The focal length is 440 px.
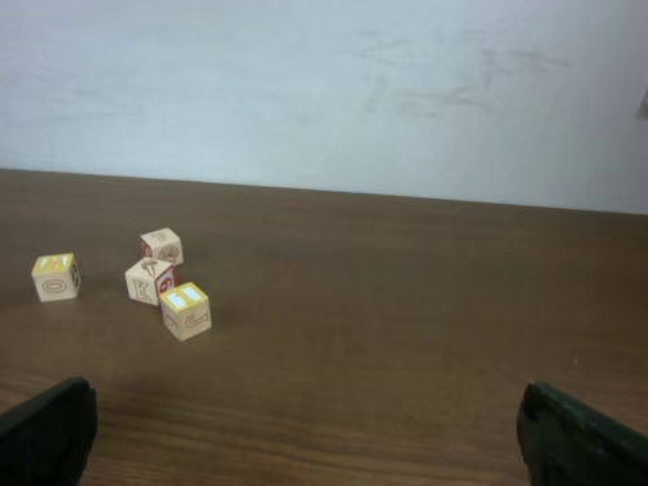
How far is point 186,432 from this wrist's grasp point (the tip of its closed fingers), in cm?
22.4

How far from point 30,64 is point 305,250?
0.477m

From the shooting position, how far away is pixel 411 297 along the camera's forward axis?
428 millimetres

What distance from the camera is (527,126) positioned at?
57.3cm

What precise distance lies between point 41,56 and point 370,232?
1.680 feet

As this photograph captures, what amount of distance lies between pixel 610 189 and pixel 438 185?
0.228 meters

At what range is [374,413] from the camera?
1.001ft

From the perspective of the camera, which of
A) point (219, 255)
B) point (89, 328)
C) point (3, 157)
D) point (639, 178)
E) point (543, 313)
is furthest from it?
point (3, 157)

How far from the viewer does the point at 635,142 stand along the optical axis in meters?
0.571

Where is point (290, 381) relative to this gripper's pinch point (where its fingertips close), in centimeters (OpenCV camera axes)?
(-2.1, 6.9, 23.1)

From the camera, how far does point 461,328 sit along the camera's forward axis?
39.1 centimetres

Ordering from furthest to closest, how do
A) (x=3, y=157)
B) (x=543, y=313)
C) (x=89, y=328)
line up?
(x=3, y=157), (x=543, y=313), (x=89, y=328)

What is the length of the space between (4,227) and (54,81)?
228mm

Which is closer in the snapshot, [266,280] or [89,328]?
[89,328]

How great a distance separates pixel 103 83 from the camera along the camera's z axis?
593mm

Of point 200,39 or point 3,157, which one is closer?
point 200,39

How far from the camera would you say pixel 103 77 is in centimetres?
58.9

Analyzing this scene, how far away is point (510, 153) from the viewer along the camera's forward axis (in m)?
0.592

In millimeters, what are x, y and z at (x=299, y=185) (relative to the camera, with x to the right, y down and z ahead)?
(-37, -84, 644)

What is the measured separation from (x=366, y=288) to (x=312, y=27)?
33.1 cm

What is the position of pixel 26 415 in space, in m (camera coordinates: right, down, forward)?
(-0.051, 0.029, 0.072)

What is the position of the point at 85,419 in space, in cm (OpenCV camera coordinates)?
(-5.0, 3.7, 8.9)

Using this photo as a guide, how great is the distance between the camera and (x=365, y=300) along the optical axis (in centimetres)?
42.0

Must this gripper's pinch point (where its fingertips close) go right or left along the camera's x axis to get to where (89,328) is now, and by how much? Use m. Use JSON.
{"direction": "left", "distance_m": 0.195}

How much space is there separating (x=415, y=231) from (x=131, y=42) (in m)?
0.445

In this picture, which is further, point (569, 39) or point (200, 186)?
point (200, 186)

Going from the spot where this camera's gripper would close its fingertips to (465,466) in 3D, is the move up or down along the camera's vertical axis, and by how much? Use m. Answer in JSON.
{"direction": "down", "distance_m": 0.104}
